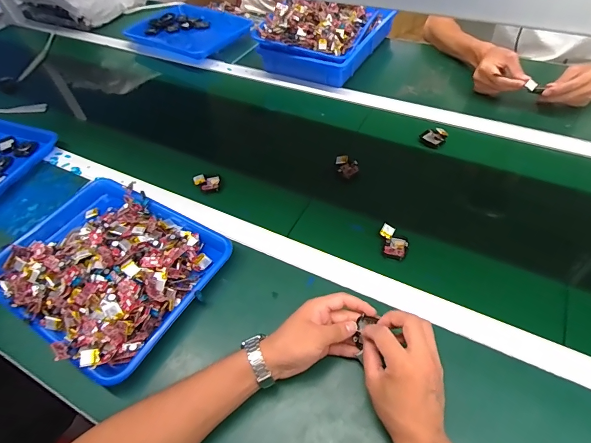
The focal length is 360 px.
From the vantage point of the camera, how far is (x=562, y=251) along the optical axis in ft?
3.052

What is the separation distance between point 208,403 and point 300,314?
0.138m

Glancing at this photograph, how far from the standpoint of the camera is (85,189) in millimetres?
665

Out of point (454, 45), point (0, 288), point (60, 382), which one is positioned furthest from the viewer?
point (454, 45)

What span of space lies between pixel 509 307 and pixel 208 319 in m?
0.426

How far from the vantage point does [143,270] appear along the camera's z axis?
512mm

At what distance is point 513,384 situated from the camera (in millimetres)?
411

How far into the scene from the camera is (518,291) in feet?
1.610

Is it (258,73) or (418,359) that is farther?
(258,73)

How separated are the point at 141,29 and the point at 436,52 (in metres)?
0.820

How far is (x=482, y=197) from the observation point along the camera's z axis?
1.046m

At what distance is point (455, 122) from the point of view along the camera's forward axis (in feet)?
2.354

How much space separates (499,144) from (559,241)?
30.6 centimetres

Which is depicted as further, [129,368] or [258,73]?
[258,73]

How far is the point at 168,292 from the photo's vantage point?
51.8 cm

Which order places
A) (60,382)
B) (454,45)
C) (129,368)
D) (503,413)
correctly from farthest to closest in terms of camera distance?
(454,45) → (60,382) → (129,368) → (503,413)

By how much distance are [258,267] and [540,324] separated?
0.398 m

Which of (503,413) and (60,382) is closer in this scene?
(503,413)

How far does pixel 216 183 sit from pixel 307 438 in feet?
1.460

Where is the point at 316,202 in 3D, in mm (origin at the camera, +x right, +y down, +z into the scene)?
(38, -32, 621)

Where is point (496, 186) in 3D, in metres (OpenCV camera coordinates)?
(0.582, -0.102, 1.013)

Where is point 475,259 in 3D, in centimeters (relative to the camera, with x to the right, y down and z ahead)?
(26.8, 5.7, 52.0)

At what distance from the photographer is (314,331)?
1.364 feet
